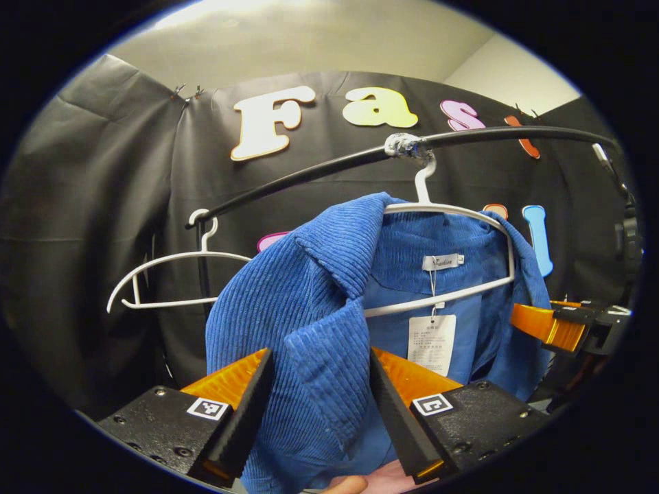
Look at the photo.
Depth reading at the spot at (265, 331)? The distance from the camera to the spot at (265, 331) is 13.3 cm.
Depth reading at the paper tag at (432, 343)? The distance from the camera to the paper tag at (432, 343) is 19.3 cm.
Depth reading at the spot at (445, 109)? The distance from the camera to the spot at (445, 109) is 54.0 cm.
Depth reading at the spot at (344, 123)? The distance from the camera to the spot at (344, 123) is 54.1 cm.
